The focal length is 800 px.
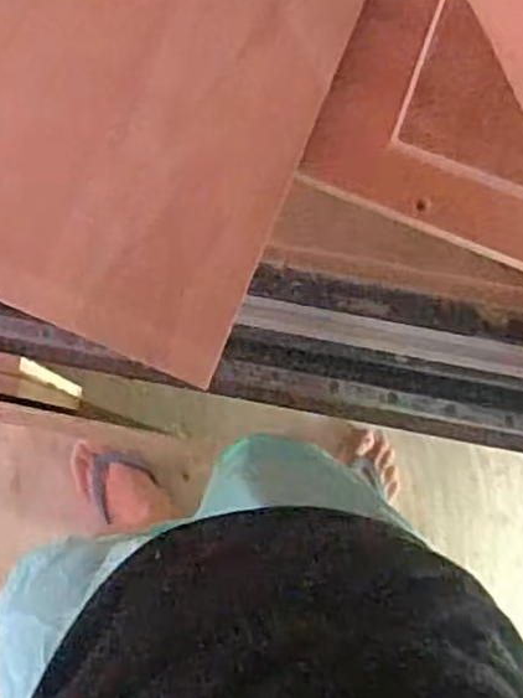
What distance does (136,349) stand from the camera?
0.496 metres

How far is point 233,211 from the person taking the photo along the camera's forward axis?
50.3 centimetres

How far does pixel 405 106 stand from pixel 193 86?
14.2cm

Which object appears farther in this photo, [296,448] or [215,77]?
[296,448]

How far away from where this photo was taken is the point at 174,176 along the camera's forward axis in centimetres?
49.7

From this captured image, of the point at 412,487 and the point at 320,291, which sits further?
the point at 412,487

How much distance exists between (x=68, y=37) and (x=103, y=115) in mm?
58

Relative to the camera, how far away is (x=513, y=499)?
1442mm

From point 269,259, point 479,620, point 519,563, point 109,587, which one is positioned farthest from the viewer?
point 519,563

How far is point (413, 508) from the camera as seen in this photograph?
1.420m

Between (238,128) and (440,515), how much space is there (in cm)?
105.6

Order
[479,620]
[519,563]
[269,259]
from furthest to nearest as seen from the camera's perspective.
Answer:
[519,563] → [269,259] → [479,620]

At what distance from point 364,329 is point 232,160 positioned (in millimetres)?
321

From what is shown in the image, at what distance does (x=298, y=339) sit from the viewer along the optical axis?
0.803m

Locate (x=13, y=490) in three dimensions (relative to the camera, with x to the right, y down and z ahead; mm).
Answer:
(-414, 227, 1351)

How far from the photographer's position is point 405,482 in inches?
56.42

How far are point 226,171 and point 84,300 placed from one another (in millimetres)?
121

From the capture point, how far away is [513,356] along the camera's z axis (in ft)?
2.456

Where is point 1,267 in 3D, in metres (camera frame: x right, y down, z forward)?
(-0.164, -0.052, 0.490)

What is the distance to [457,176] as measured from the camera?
1.713ft

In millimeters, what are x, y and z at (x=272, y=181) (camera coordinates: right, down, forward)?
(6, -108, 504)

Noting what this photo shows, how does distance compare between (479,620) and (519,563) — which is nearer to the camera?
(479,620)
